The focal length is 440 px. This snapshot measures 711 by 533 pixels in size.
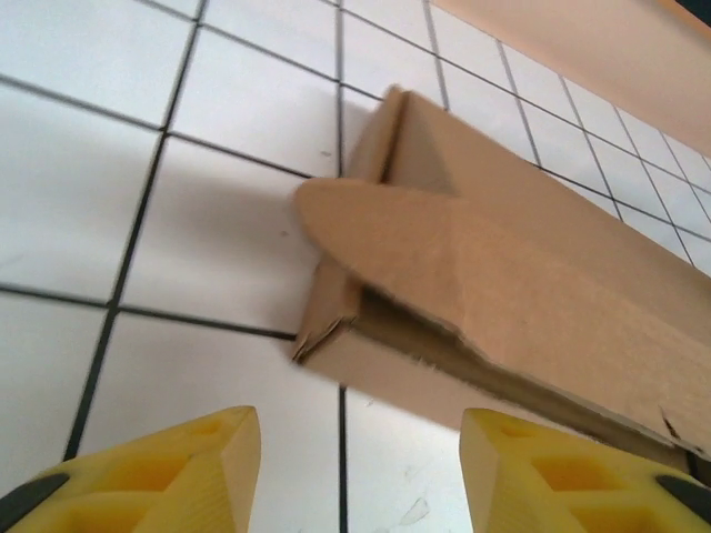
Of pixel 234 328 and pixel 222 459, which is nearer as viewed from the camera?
pixel 222 459

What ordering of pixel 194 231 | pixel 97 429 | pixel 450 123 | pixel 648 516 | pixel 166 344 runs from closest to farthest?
pixel 648 516, pixel 97 429, pixel 166 344, pixel 194 231, pixel 450 123

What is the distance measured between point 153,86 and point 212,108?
3.2cm

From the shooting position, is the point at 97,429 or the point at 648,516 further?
the point at 97,429

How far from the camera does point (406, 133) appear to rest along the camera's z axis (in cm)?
22.0

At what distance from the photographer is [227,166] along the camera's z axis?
0.231 m

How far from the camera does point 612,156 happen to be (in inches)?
19.19

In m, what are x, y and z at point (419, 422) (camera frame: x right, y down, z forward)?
(0.031, 0.073, 0.209)

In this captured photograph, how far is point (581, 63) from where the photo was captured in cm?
55.9

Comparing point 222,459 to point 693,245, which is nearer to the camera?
point 222,459

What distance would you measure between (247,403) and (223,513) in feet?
0.356

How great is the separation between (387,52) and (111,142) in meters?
0.247

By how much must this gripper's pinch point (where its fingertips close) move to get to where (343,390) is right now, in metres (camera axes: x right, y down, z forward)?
(-0.006, 0.021, 0.105)

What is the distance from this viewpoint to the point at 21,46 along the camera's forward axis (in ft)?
0.687

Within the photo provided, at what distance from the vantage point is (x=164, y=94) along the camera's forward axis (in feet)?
0.772

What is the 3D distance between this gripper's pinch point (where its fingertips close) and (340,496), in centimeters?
10.0

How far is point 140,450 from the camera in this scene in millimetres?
72

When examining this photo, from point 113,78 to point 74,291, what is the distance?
123 millimetres

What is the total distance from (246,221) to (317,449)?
0.369 ft

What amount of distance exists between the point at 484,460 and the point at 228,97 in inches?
9.58

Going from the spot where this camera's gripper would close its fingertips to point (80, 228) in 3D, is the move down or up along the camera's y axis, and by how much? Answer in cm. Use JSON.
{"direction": "up", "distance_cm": 5.1}

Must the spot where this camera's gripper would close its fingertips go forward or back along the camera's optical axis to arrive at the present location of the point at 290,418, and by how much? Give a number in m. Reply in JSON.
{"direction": "forward", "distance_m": 0.088}

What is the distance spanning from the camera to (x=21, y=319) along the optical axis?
0.155m

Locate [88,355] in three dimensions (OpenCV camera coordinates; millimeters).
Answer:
(-97, 32, 159)

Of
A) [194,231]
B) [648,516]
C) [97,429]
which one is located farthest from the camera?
[194,231]

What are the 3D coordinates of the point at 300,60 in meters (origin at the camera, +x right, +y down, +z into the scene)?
(-0.037, -0.146, 0.306)

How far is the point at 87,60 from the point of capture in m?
0.223
